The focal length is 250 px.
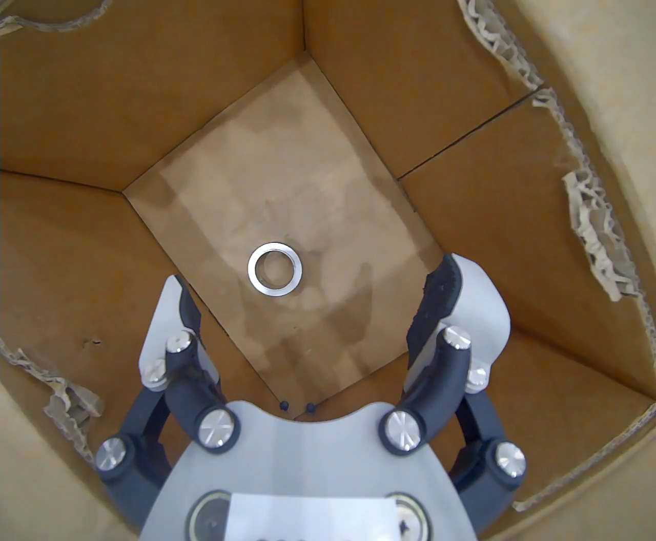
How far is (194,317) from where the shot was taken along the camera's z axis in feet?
0.321

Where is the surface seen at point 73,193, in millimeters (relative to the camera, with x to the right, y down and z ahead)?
(-180, -50, 170)

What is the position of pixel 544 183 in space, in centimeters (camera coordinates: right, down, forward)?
(9.2, -3.2, 9.1)

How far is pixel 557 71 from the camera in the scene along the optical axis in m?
0.067

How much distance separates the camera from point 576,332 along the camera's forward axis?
12.1 cm

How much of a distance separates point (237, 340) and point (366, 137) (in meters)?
0.228

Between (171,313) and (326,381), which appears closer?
(171,313)

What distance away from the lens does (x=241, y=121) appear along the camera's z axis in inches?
8.43

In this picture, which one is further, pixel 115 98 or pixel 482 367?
pixel 115 98

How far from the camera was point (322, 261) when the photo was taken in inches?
9.02

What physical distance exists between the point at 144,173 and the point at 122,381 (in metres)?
0.183

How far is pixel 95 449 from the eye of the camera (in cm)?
9.8

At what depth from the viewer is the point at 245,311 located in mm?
237

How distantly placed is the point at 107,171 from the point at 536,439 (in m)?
0.334

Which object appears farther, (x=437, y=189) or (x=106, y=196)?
(x=106, y=196)

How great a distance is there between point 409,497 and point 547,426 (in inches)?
4.98

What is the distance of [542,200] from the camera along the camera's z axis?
0.096 metres

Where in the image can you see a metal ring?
(274, 269)
